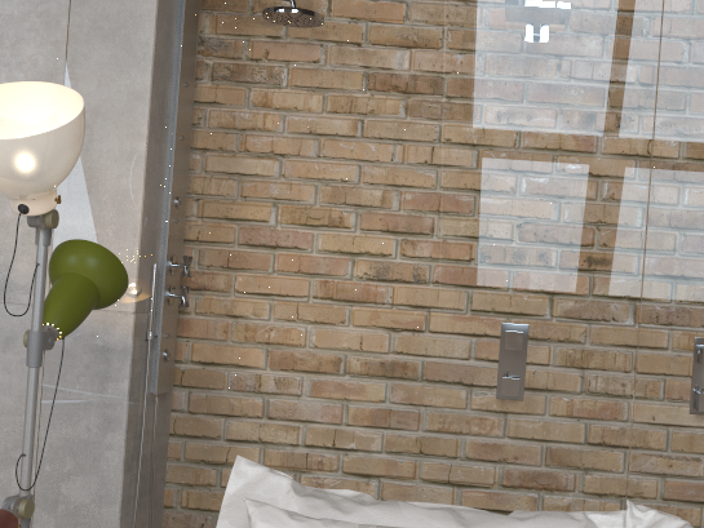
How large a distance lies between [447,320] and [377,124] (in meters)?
0.49

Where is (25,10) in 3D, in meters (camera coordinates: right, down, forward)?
(-0.96, -0.75, 3.53)

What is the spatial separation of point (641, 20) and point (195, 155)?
110 centimetres

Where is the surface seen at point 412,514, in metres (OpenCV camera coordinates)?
(0.13, 0.52, 2.37)

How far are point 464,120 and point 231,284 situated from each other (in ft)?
2.21

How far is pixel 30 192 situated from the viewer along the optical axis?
2.30 meters

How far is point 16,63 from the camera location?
3.53 meters

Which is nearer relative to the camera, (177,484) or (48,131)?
(48,131)

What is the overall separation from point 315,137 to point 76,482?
1004mm

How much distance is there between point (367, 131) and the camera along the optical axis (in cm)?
273

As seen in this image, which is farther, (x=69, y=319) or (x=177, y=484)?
(x=177, y=484)

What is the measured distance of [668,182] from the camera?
2.62 metres

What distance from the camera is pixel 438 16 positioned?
8.90 ft

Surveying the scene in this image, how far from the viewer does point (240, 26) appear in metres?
2.78

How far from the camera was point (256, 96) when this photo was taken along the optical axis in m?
2.77

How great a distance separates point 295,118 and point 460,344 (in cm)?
66

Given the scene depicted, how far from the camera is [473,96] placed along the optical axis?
269 cm

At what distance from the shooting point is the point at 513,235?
2664 mm

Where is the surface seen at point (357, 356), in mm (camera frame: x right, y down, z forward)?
(13, 220, 2708)

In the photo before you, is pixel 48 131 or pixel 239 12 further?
pixel 239 12

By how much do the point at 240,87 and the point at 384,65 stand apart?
0.35m
